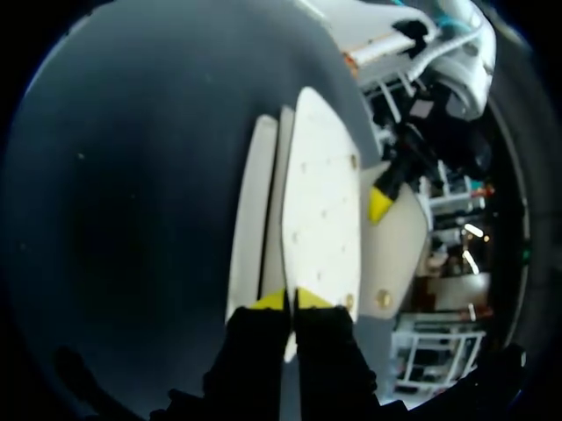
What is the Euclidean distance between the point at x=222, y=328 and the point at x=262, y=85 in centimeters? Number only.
24.8
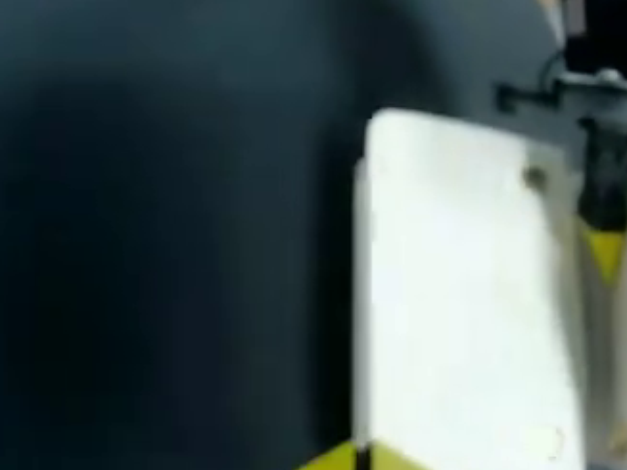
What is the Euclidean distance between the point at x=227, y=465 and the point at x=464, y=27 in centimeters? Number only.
42.5
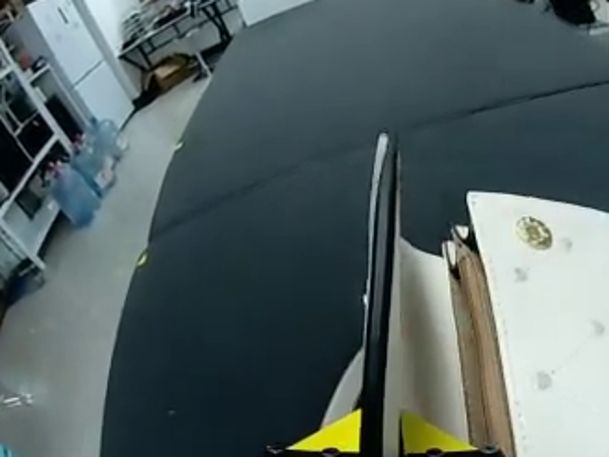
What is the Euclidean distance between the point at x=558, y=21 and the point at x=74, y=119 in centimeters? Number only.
424.0
